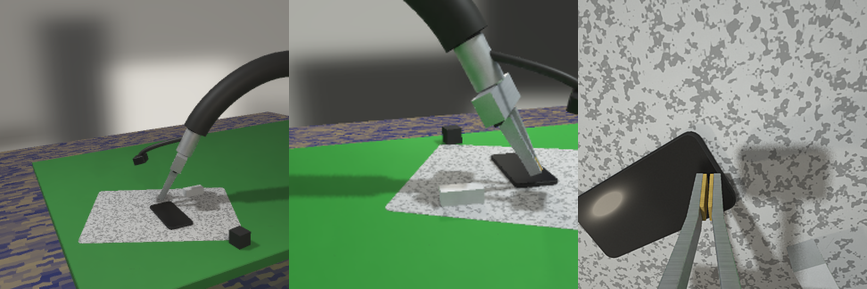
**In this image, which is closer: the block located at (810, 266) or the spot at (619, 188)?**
The block located at (810, 266)

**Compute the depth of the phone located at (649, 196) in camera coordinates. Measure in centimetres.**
14.9 cm

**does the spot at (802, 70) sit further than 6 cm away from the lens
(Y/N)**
Y

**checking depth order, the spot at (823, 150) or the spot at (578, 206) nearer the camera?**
The spot at (823, 150)

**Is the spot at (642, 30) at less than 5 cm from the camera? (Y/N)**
N

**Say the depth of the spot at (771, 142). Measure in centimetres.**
13.2 cm

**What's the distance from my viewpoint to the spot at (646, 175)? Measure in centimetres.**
14.4 cm

